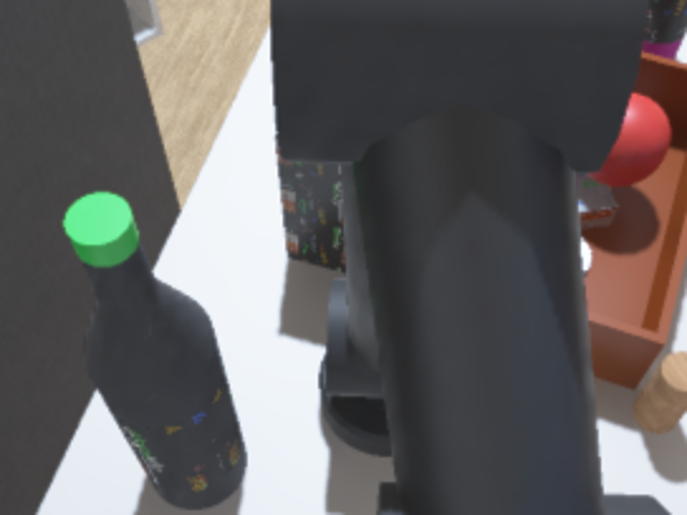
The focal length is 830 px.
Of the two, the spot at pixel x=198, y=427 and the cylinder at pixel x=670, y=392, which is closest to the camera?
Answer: The spot at pixel x=198, y=427.
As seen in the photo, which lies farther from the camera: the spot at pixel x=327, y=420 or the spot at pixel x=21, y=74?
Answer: The spot at pixel x=21, y=74.
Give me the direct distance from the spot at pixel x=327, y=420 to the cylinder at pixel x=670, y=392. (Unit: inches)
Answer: ~10.0 inches.
